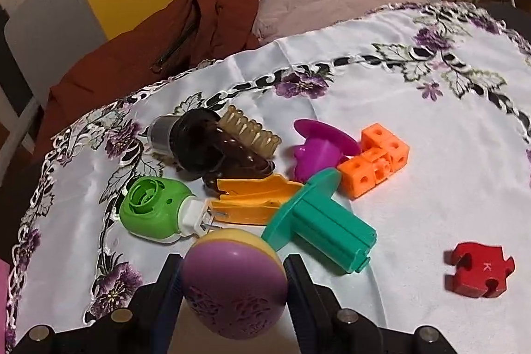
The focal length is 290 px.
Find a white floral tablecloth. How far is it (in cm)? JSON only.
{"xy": [448, 196], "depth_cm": 16.7}
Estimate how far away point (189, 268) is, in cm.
10.0
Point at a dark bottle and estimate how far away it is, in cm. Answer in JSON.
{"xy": [193, 140], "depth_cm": 24.1}
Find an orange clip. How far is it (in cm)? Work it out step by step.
Position in the image: (254, 203)
Edge pixels: (254, 179), (259, 225)
Size in pixels = √((259 - 254)² + (225 - 179)²) = 46 px
Real size ≈ 3.4 cm
Distance from the camera = focal length · real size / size in pixels = 290 · 3.4 / 46 = 21.4 cm
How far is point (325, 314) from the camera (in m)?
0.074
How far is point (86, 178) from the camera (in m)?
0.329
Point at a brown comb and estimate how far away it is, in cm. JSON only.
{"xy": [249, 135], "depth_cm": 20.6}
